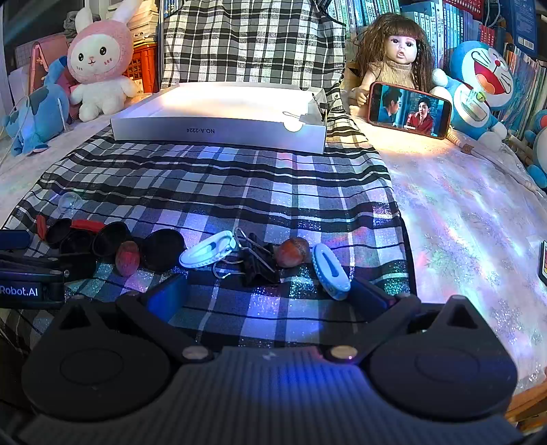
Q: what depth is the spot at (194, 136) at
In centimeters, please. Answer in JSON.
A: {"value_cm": 29.4}
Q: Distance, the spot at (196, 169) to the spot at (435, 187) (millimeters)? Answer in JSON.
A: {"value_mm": 267}
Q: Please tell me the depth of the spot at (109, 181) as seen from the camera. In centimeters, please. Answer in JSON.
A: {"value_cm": 23.7}
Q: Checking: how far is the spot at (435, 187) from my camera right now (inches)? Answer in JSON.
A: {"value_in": 9.9}
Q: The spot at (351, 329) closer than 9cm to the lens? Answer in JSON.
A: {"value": false}
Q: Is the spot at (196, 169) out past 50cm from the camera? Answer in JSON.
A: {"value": false}
